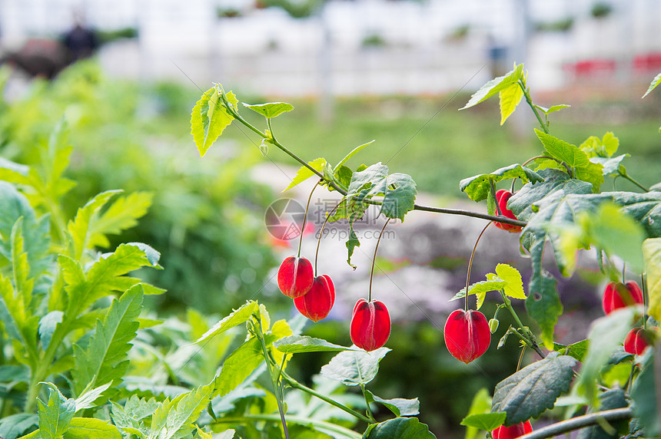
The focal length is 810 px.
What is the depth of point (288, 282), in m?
0.403
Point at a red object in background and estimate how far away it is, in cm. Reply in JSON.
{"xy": [466, 335], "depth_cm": 39.0}
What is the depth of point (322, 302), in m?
0.410
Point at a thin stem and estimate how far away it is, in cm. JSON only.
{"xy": [324, 397], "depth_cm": 37.9}
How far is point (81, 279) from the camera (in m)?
0.423
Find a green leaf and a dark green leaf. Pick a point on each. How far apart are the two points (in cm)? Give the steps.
Green leaf: pixel (108, 343), depth: about 40.6 cm
Dark green leaf: pixel (533, 388), depth: about 34.5 cm
Offset in the image plane: about 19.8 cm
Depth offset = 40.6 - 34.5 = 6.1 cm
Distance = sqrt(offset in the image plane^2 + depth offset^2) = sqrt(19.8^2 + 6.1^2) = 20.7 cm
